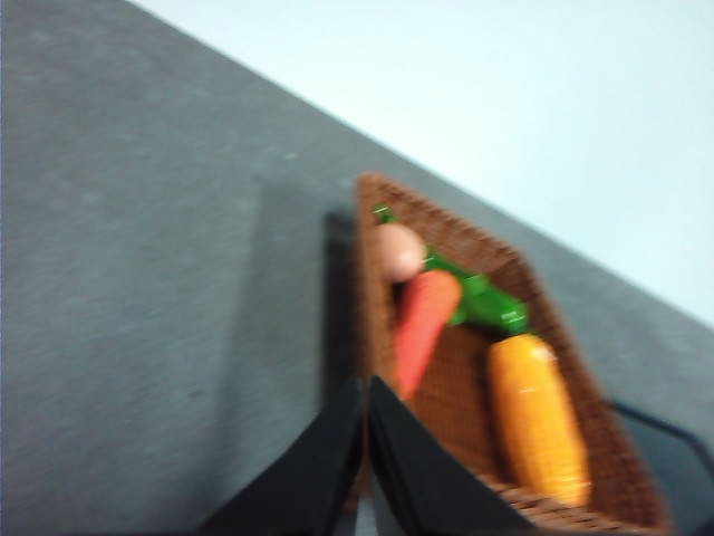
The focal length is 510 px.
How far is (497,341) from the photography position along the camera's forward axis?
43.7 centimetres

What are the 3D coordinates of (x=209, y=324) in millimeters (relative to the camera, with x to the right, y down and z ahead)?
(-91, 32, 294)

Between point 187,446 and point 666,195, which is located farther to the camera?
point 666,195

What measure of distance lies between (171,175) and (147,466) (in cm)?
23.9

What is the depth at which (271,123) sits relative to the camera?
22.64 inches

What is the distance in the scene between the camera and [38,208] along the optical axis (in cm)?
29.1

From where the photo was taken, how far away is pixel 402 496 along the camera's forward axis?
76mm

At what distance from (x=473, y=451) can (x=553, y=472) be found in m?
0.05

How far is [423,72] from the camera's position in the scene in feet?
2.26

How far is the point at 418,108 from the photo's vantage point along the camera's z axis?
0.72 m

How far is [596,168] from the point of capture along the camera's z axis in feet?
2.61

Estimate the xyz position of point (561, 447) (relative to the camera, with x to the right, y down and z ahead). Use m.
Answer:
(0.115, 0.105, 0.299)

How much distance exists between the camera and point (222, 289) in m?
0.32

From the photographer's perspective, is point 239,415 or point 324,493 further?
point 239,415

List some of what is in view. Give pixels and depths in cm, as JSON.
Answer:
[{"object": "corn", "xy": [538, 417], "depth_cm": 31.5}, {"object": "round peach-coloured fruit", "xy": [397, 252], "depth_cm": 39.8}, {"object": "red-orange carrot", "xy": [422, 329], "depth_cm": 33.2}]

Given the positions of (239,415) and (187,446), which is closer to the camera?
(187,446)

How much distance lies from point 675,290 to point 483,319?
73.1cm

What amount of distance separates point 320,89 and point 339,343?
45.5 centimetres
